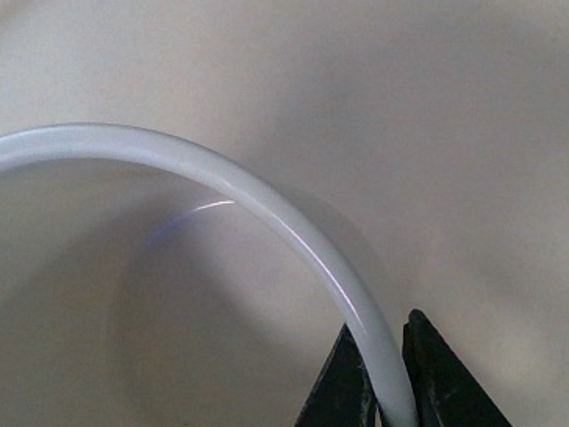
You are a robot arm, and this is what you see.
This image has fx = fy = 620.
> Would you say the surface at (282, 96) lies more than 96 millimeters from where the camera is?
yes
> Please identify which of the surface at (89, 216) and the surface at (91, 348) is nearest the camera.
the surface at (89, 216)
> Guess how far the surface at (52, 271) is from the lens. (Unit: mm)
146 millimeters
> From the camera, how far is the surface at (33, 89) (mm)?
220 millimeters
> Give the depth of the surface at (202, 141) relative to the camera. (Unit: mm)
208 millimeters
> If I'm looking through this camera, how far away is the surface at (83, 89) (mm)?
217 millimeters
> How far does the surface at (83, 89) sit from the surface at (282, 96) (mm)?
68 millimeters
